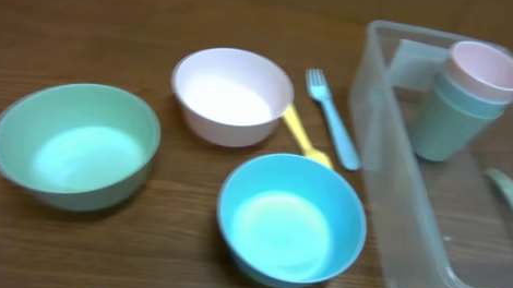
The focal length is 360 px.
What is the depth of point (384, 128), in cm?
32.3
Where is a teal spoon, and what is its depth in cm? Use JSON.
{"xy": [508, 186], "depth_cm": 39.2}
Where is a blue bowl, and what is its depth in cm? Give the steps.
Pixel: (291, 217)
Edge pixels: (261, 157), (323, 281)
Apparent size = sqrt((323 - 261)^2 + (281 - 157)^2) = 139 px
Physical size: about 11.7 cm
Depth = focal length * physical size / apparent size = 360 * 11.7 / 139 = 30.3 cm
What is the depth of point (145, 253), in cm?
28.5
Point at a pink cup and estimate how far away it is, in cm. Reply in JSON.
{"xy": [484, 69], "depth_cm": 35.0}
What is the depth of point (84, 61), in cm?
40.1
